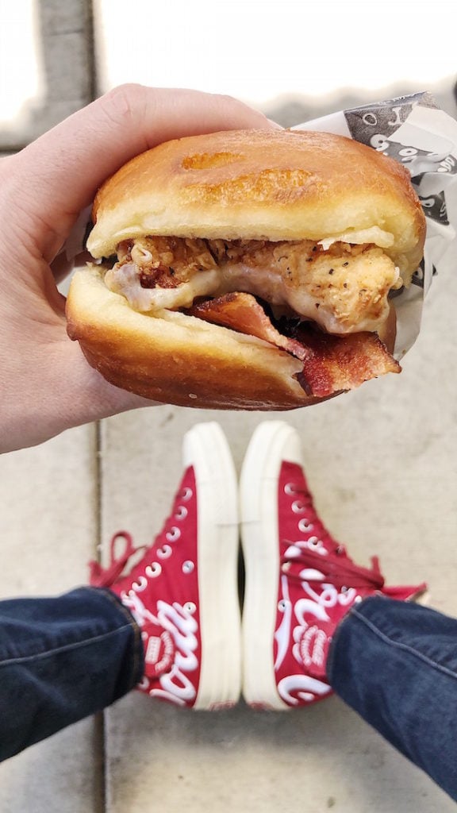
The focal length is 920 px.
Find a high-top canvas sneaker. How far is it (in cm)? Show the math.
Pixel: (188, 583)
Edges: (181, 703), (200, 425)
Span in the image = √((200 − 181)² + (703 − 425)²) = 279 px
True span ≈ 26.1 cm
Depth = focal length × true span ÷ span in the image = 920 × 26.1 ÷ 279 = 86.1 cm
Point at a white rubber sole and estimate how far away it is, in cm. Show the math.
Pixel: (217, 564)
Edges: (209, 425), (222, 705)
Span in the image = √((222 − 209)² + (705 − 425)²) = 280 px
True span ≈ 26.4 cm
Depth = focal length × true span ÷ span in the image = 920 × 26.4 ÷ 280 = 86.7 cm
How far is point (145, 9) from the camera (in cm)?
93.0
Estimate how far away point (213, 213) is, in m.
0.44
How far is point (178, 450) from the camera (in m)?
0.91
